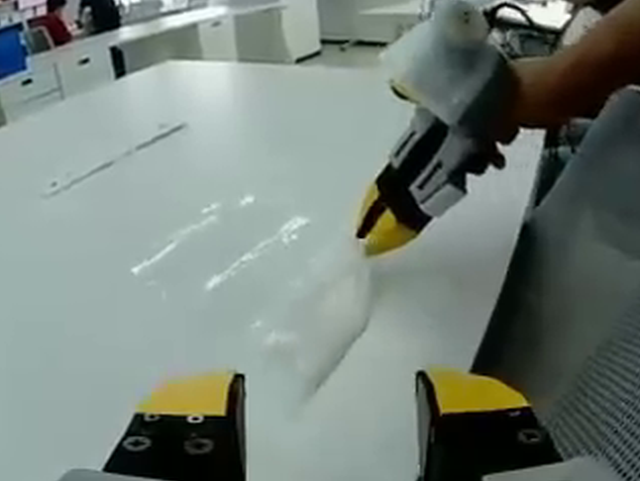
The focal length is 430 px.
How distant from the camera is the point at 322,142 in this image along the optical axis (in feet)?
2.01

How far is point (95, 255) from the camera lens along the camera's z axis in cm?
41.4

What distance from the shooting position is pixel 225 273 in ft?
1.25

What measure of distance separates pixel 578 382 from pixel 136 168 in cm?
59.6

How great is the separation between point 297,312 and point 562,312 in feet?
0.67

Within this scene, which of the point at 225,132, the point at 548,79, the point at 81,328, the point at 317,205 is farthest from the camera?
the point at 225,132

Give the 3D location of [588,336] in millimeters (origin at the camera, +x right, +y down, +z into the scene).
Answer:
(175, 70, 240)

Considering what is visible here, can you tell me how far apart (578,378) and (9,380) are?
41.4 cm

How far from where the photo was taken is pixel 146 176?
1.840 ft

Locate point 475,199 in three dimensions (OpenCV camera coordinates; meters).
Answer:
(0.172, -0.043, 0.453)

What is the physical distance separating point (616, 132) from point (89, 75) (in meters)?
2.79

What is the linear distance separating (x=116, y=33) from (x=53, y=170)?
3187 millimetres

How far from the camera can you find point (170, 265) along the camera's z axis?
39.7cm

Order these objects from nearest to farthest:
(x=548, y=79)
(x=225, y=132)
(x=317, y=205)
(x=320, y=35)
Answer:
(x=548, y=79)
(x=317, y=205)
(x=225, y=132)
(x=320, y=35)

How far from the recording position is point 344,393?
272 mm

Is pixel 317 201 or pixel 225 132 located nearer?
pixel 317 201

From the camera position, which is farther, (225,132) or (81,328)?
(225,132)

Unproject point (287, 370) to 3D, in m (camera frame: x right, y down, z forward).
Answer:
(-0.022, 0.091, 0.291)

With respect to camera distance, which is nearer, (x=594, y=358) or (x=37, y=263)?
(x=594, y=358)

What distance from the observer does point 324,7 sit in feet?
15.12

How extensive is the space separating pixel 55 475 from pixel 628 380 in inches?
13.46

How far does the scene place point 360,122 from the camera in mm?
669

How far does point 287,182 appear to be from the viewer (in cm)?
51.7
